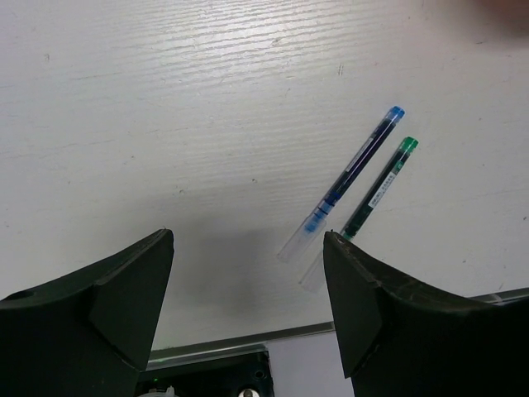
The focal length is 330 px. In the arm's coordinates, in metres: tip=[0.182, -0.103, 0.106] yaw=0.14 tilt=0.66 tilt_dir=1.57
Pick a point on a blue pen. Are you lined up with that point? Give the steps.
Blue pen: pixel (312, 225)
Where the gripper would land if lowered straight down: (238, 193)
Gap right in the image ~ 0.057 m
Gap up in the image ~ -0.024 m
Image right, in the arm's axes = (cos(yaw), sin(yaw)) = (cos(0.14), sin(0.14)) = (0.990, 0.140)
Image up, in the arm's axes = (-sin(yaw), cos(yaw)) = (-0.140, 0.990)
Move = gap right * image right + gap up * image up = 0.057 * (0.990, 0.140) + (-0.024) * (-0.140, 0.990) = (0.060, -0.016) m
Goal = tip + move = (0.182, -0.103) + (0.060, -0.016) = (0.242, -0.119) m
Length of the move = sqrt(0.060**2 + (-0.016)**2) = 0.062 m
Lined up (within 0.02 m)? 0.062 >= 0.02, so no
